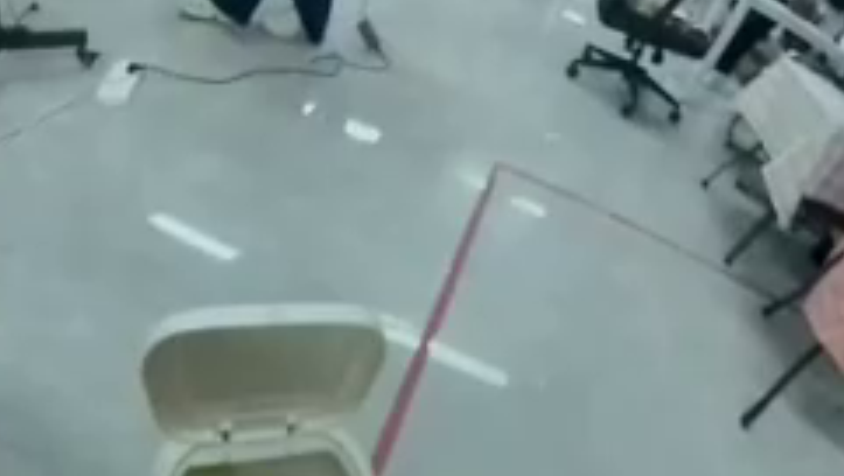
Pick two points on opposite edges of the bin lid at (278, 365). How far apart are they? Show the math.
Physical size ~ 18.1 cm
Endpoints: (141, 377), (382, 357)
Size in the image = sqrt((382 - 141)**2 + (377 - 357)**2) = 242 px
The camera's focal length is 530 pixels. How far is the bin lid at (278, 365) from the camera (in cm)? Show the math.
Distance = focal length * physical size / size in the image = 530 * 18.1 / 242 = 39.6 cm
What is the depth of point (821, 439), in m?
1.362
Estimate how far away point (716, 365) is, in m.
1.430
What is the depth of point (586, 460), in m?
1.069
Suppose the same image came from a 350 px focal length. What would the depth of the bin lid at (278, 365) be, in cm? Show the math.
Distance = focal length * physical size / size in the image = 350 * 18.1 / 242 = 26.2 cm
